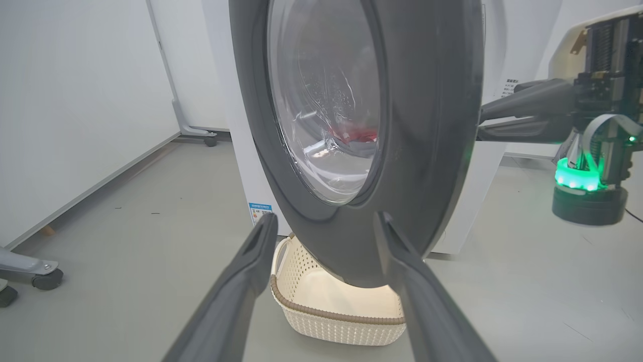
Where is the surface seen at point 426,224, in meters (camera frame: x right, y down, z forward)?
(0.067, 0.021, 0.158)

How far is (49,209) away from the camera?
606 millimetres

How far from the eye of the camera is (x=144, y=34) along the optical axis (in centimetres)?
85.2

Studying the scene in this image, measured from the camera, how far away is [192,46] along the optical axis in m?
0.906

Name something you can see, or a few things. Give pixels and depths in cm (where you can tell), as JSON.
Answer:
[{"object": "basket", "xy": [342, 327], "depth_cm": 35.9}, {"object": "clothes", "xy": [354, 134]}]

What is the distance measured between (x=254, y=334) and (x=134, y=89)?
92.8 cm

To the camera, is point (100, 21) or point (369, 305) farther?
point (100, 21)

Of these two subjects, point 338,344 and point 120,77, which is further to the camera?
point 120,77

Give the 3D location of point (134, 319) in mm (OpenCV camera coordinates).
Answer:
(-344, 234, 436)

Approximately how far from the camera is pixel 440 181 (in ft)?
0.470

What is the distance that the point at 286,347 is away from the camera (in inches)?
16.98

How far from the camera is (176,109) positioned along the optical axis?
104.5cm

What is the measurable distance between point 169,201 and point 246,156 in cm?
31.6

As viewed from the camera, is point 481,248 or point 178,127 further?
point 178,127

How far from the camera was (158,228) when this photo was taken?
596 millimetres

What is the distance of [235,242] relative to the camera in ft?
1.942

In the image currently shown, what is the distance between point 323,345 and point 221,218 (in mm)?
395

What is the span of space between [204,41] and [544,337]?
1.276m
